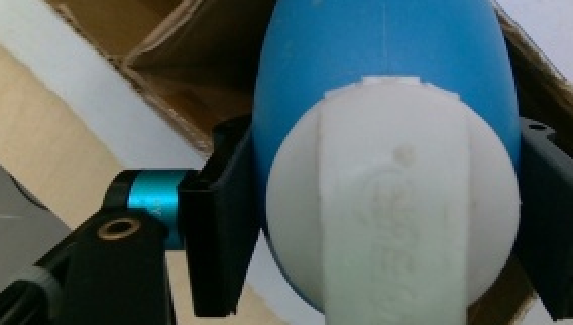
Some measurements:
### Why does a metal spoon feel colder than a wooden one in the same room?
Metal conducts heat away from your hand faster than wood does.

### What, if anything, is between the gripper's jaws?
A rounded blue object with a white end is between the jaws.

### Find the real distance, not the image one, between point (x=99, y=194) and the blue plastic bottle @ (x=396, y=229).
Approximately 319 millimeters.

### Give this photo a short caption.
Gripper and object over cardboard

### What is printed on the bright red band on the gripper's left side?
The band is teal, not red.

